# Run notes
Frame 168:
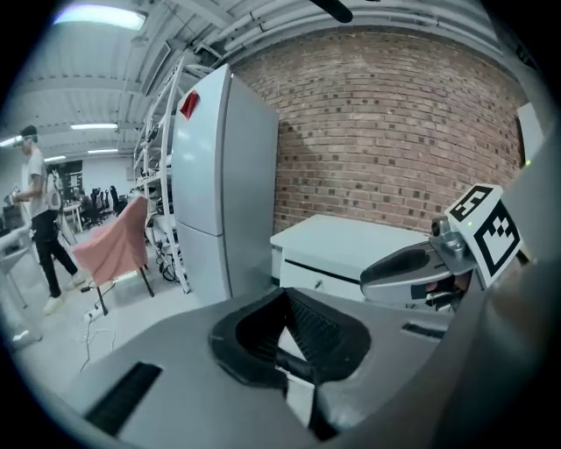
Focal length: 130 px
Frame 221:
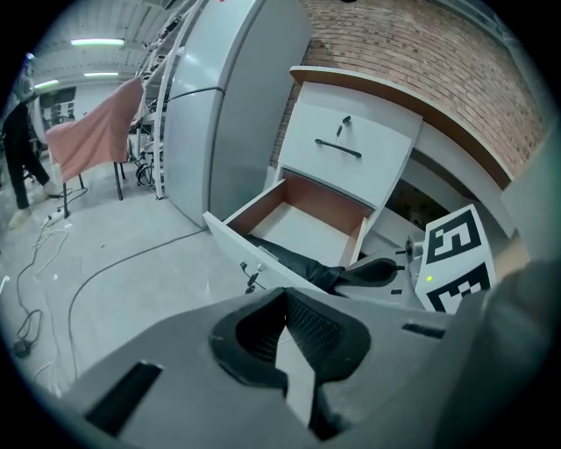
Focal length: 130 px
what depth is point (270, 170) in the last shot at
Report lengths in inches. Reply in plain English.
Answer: From the look of it, point (270, 170) in the last shot is 38.8 inches from the camera.
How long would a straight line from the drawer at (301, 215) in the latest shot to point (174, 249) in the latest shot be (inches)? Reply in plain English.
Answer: Measured point to point, the drawer at (301, 215) in the latest shot and point (174, 249) in the latest shot are 24.2 inches apart.
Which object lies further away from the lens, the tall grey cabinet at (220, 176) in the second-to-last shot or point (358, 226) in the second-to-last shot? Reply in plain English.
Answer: Of the tall grey cabinet at (220, 176) in the second-to-last shot and point (358, 226) in the second-to-last shot, the one farther from the camera is point (358, 226) in the second-to-last shot.
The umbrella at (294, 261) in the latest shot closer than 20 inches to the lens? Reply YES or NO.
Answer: YES
